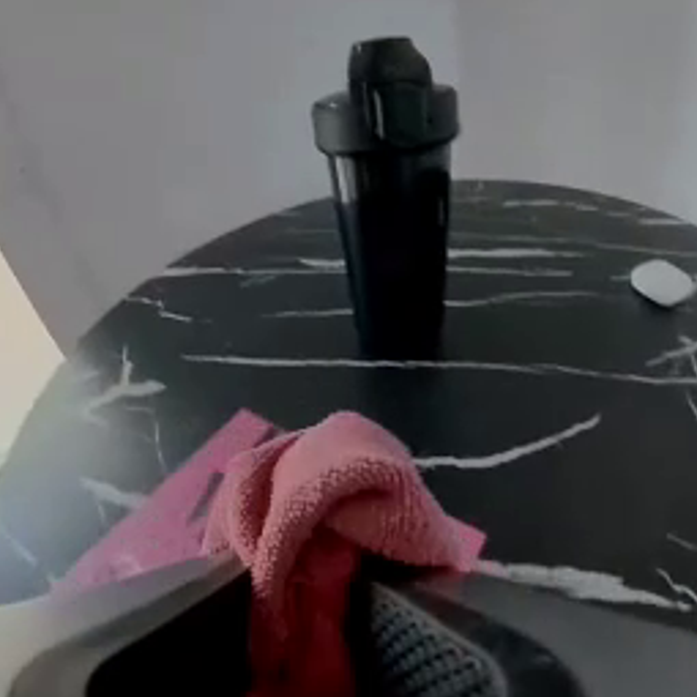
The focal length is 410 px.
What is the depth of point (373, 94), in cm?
18.5
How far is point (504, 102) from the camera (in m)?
0.748
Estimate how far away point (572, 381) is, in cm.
26.8
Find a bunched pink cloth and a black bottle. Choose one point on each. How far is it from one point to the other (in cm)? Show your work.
Bunched pink cloth: at (337, 515), depth ≈ 9.0 cm
Black bottle: at (392, 214), depth ≈ 24.3 cm
Difference across the image ≈ 13.2 cm
Depth difference = 24.3 - 9.0 = 15.3 cm
Distance = √(difference across the image² + depth difference²) = √(13.2² + 15.3²) = 20.2 cm
